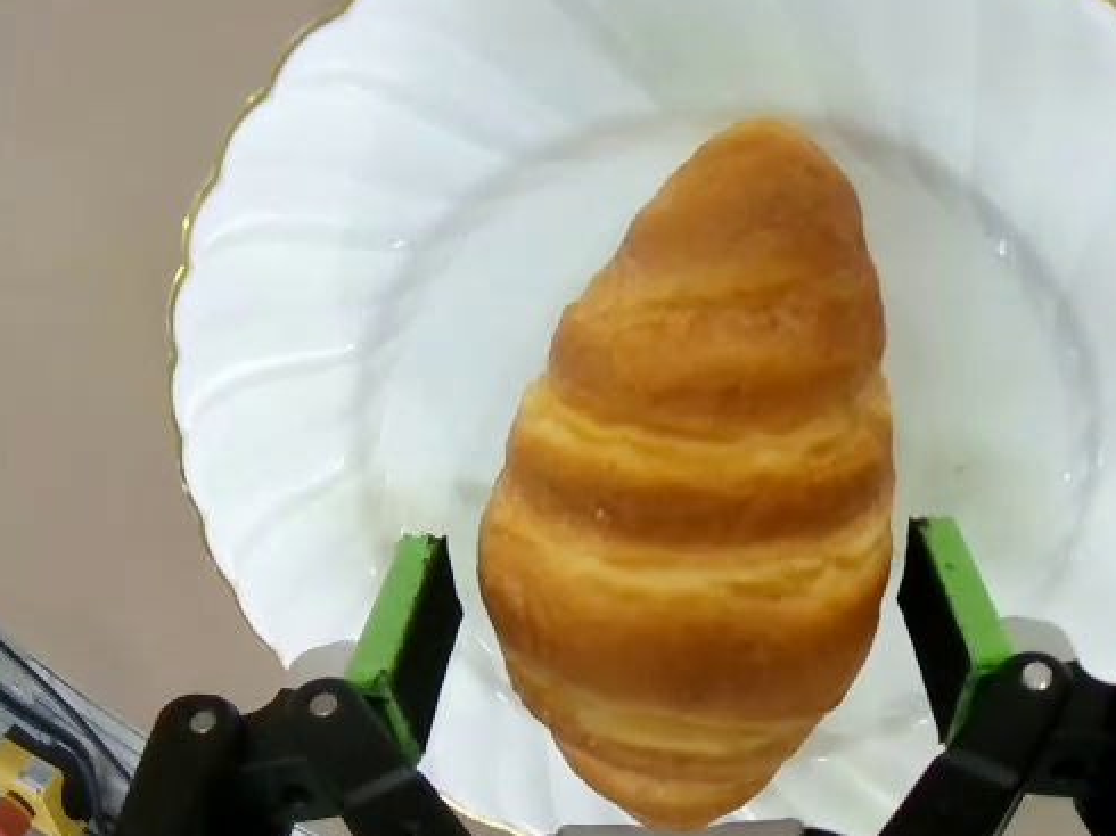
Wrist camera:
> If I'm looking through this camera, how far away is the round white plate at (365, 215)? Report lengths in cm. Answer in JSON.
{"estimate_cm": 13.4}
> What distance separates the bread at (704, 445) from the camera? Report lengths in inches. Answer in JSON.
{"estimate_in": 4.4}
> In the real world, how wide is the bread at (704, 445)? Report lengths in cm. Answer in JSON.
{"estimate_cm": 6.1}
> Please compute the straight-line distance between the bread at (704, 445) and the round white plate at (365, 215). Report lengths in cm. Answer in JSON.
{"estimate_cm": 6.9}
